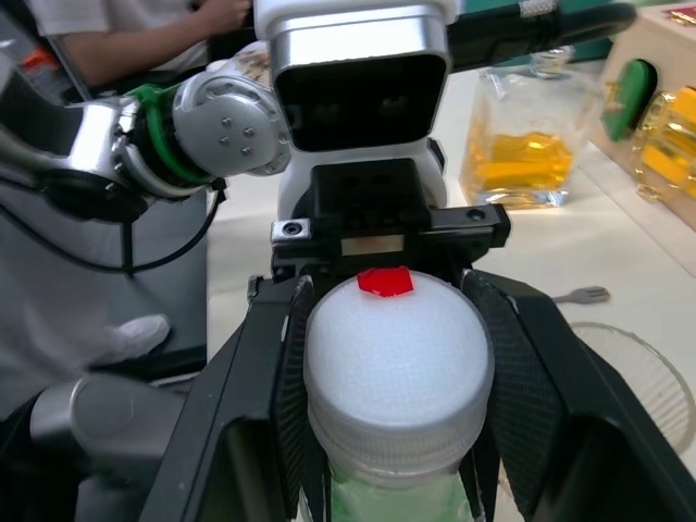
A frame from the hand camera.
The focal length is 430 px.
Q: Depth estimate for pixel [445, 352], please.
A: About 0.079 m
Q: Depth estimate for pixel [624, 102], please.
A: About 0.417 m
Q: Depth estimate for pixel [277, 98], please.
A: About 0.102 m
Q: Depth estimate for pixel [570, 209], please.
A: About 0.402 m
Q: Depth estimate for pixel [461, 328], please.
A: About 0.083 m
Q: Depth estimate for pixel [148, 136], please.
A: About 0.226 m
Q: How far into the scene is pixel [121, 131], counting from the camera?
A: About 0.237 m
